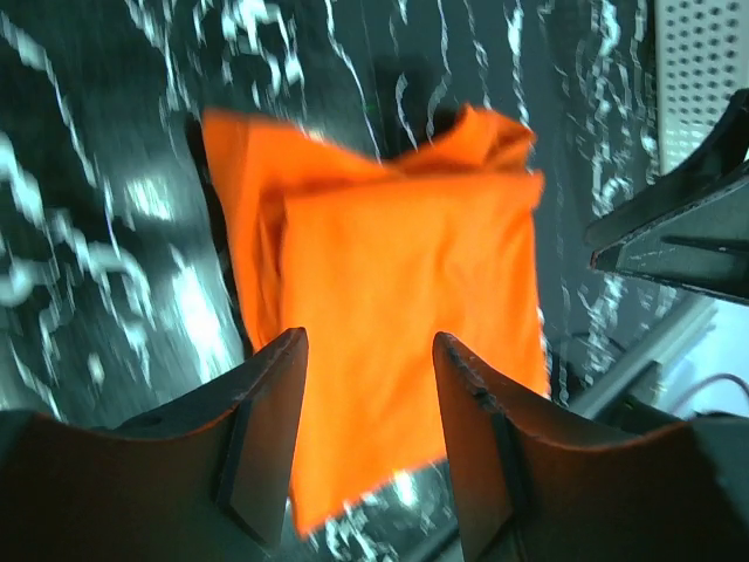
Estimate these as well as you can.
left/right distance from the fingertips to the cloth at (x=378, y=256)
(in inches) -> right by 0.1 in
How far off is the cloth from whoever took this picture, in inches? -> 9.3 in
